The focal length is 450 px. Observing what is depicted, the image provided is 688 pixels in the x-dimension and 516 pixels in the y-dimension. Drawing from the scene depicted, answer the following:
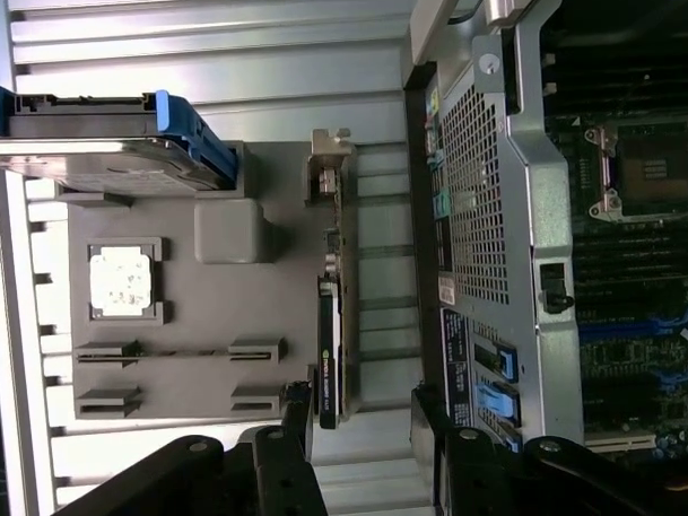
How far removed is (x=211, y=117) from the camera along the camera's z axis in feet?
1.12

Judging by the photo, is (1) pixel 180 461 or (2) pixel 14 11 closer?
(1) pixel 180 461

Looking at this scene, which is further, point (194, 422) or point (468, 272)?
point (194, 422)

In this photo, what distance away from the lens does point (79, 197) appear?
0.963 ft

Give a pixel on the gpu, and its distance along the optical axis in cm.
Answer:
(330, 320), 26.1 cm

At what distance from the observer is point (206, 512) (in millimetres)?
93

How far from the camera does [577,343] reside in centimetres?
17.6

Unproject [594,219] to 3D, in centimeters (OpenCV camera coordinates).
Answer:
(18.4, -2.8, 32.7)

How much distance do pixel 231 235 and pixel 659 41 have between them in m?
0.34

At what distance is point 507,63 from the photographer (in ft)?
0.63

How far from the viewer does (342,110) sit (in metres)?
0.34

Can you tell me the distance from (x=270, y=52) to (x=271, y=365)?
0.23 metres

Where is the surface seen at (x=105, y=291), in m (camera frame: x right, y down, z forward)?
(-0.172, 0.024, 0.315)

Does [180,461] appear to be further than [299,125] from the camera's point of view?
No

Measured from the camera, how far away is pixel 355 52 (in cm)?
34.2

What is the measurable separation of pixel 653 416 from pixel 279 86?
0.38 meters

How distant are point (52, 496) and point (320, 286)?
0.28m

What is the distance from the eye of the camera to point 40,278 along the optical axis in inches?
13.36
